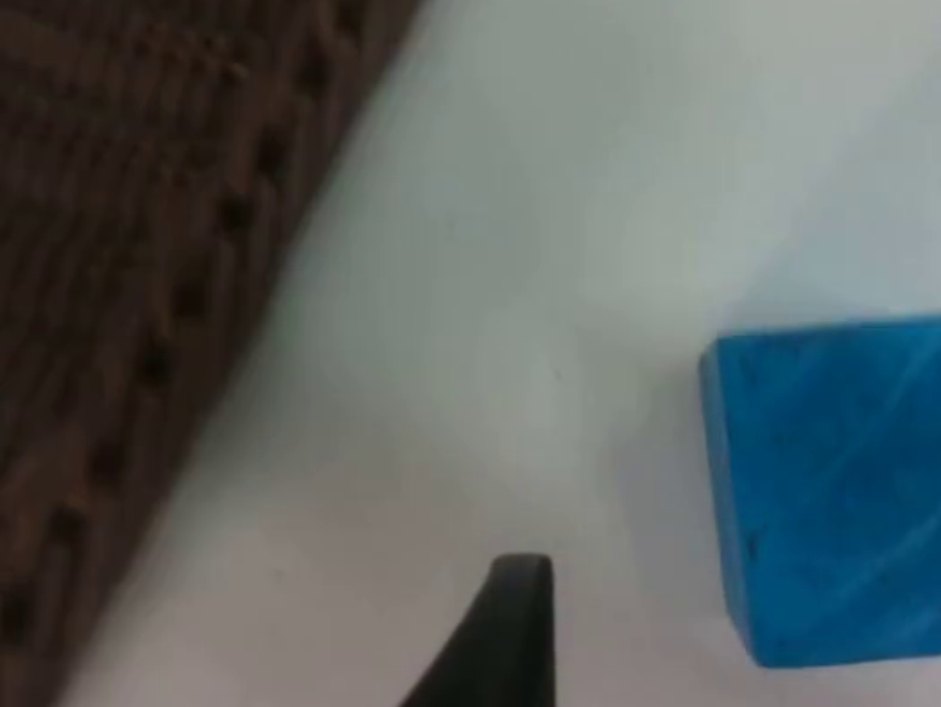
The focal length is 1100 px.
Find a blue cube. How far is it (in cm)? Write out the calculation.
Pixel: (898, 496)
Edges: (884, 323), (916, 655)
Span in the image = sqrt((916 - 884)**2 + (655 - 323)**2) = 334 px
Actual span ~ 4.5 cm
Distance from the camera = focal length * actual span / span in the image = 1100 * 4.5 / 334 = 14.8 cm
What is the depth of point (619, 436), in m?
0.20
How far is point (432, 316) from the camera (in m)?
0.20
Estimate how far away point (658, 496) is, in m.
0.20
